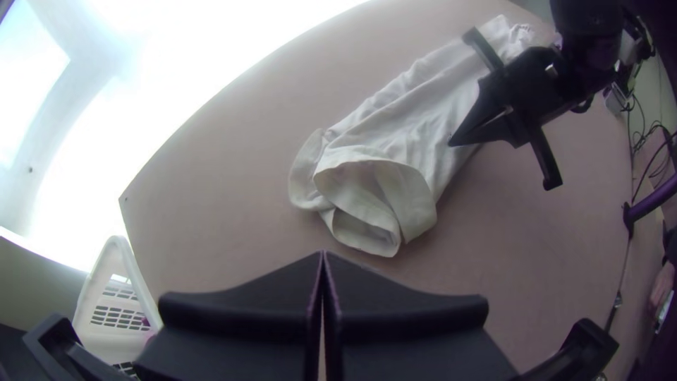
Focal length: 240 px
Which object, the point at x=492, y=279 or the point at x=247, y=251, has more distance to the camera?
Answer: Of the point at x=492, y=279 and the point at x=247, y=251, the one sitting further away is the point at x=247, y=251.
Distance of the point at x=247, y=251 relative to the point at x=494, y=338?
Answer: The point at x=247, y=251 lies at a distance from the point at x=494, y=338 of about 11.4 inches.
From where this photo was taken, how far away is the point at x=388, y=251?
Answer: From the viewpoint of this photo, the point at x=388, y=251 is 8.8 inches away.
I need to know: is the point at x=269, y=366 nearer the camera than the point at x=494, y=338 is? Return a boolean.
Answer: True
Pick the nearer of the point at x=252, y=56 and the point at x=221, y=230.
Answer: Of the point at x=221, y=230 and the point at x=252, y=56, the one nearer the lens is the point at x=221, y=230.
